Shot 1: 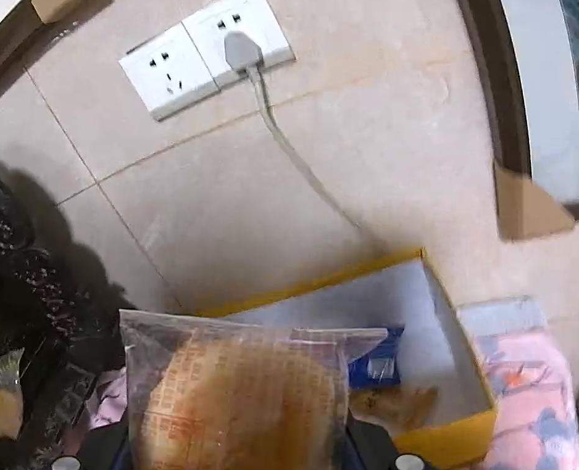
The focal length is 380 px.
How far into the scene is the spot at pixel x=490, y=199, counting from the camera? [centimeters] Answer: 39.8
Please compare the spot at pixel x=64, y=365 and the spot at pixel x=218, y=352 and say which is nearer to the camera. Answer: spot at pixel x=218, y=352
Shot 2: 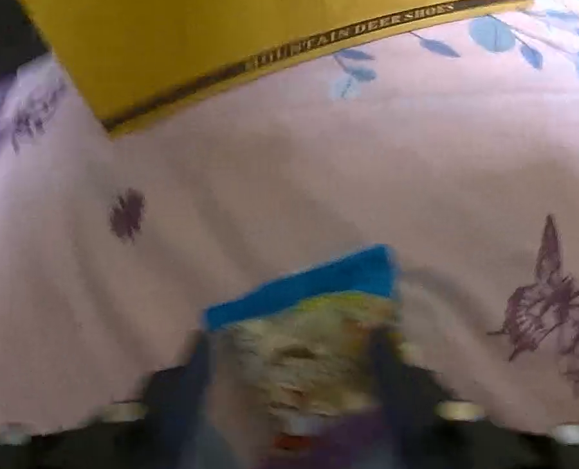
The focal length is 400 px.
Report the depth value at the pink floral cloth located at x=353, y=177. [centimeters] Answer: 16.9
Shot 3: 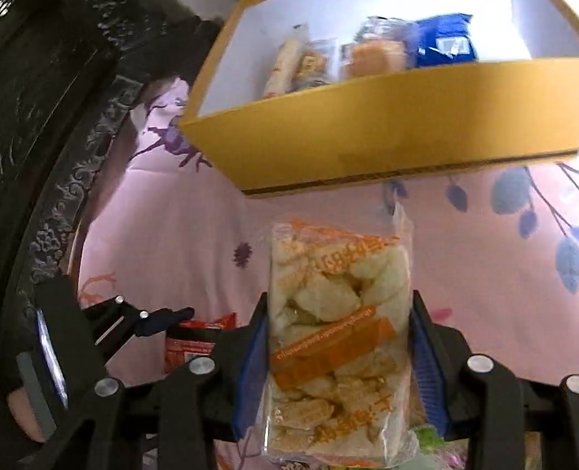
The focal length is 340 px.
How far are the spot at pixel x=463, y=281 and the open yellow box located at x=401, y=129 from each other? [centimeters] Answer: 12.2
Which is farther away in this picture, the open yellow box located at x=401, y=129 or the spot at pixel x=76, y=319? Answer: open yellow box located at x=401, y=129
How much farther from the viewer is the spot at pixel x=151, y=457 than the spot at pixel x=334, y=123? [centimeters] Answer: 5.1
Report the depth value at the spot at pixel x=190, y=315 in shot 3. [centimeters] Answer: 30.3
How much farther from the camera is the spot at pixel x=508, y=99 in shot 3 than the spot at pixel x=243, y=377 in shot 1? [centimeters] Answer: 7.7
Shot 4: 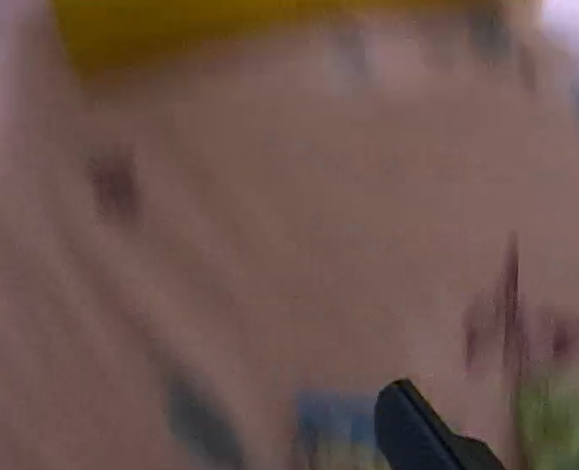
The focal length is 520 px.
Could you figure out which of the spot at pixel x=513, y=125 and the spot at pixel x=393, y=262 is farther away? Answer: spot at pixel x=513, y=125
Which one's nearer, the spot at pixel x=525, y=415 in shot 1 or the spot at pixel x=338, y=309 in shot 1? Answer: spot at pixel x=525, y=415 in shot 1
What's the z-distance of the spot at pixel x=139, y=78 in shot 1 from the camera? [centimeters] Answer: 36.6
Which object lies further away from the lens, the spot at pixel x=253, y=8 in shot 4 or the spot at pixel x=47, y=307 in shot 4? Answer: spot at pixel x=253, y=8 in shot 4
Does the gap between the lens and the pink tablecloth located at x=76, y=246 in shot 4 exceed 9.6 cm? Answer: Yes
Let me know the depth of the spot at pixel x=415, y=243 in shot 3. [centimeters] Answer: 25.7
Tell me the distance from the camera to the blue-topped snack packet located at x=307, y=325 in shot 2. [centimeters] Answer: 13.3
